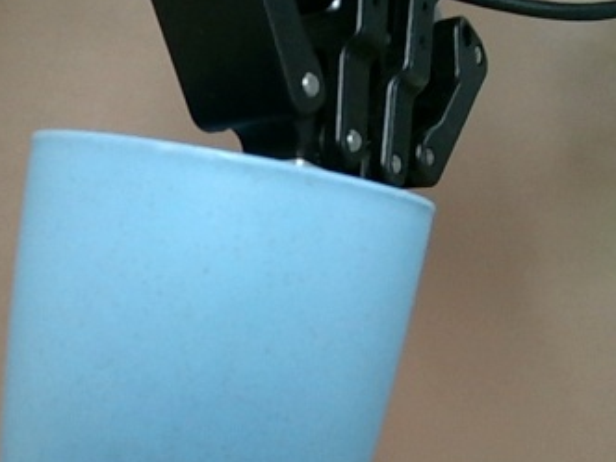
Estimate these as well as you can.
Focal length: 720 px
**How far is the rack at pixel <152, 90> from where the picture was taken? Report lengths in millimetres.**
There isn't a rack in this view.

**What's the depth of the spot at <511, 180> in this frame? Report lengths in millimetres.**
Approximately 787 mm

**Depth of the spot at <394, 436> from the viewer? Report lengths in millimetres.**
Approximately 563 mm

